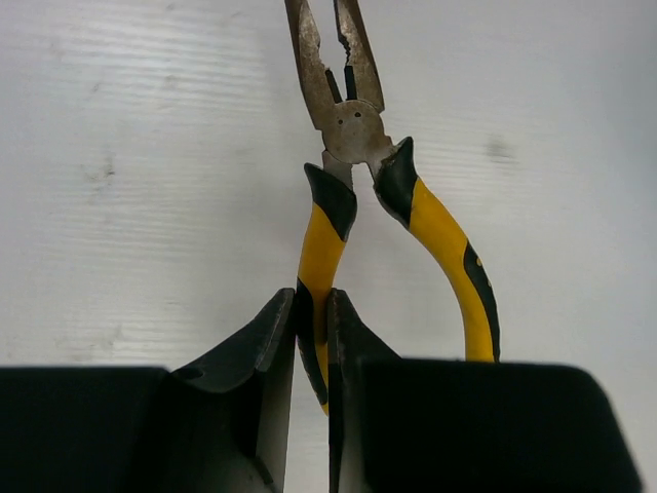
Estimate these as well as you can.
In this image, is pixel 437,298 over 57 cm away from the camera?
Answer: no
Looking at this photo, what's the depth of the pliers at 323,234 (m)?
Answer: 0.129 m.
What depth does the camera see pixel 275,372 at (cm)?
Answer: About 9.3 cm.
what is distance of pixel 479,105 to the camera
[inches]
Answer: That's 8.4 in.
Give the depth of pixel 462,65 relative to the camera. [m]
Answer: 0.206 m or so.
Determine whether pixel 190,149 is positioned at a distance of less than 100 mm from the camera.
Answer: no
